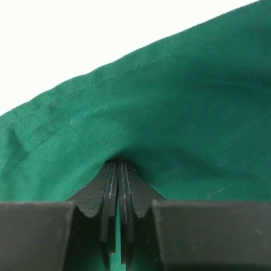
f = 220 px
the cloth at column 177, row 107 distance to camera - 0.128 m
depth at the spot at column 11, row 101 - 0.143 m
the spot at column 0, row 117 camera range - 0.145 m
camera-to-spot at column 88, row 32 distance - 0.118 m
